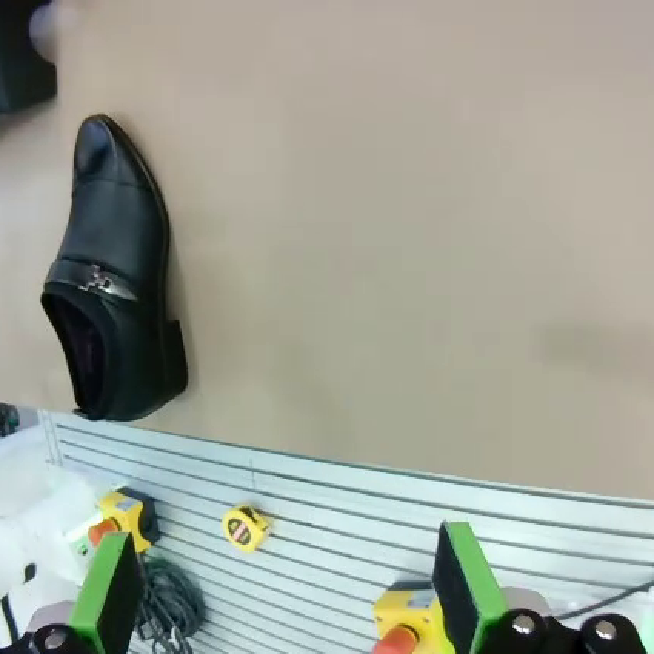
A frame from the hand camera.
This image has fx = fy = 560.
**If the black shoe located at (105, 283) and the yellow tape measure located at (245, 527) were each laid flat in a case, which would need the longer case, the black shoe or the yellow tape measure?
[A] the black shoe [B] the yellow tape measure**
A

**To stack the black shoe on top of the yellow tape measure, which way across the picture must the black shoe be moved, left or right?
[A] right [B] left**
A

**Were the black shoe and the yellow tape measure swapped, would the camera then see the black shoe to the right or left of the yellow tape measure?
[A] left [B] right**
B

**With two side-by-side cameras at this spot, which would have the bigger pixel offset between views: the yellow tape measure or the black shoe?
[A] the black shoe [B] the yellow tape measure**
A

**If the photo is cropped starting at the upper edge, would the yellow tape measure be removed before the black shoe?
[A] yes [B] no**
B

**If the yellow tape measure were laid flat and centered on top of the black shoe, would it overhang the edges?
[A] no [B] yes**
A

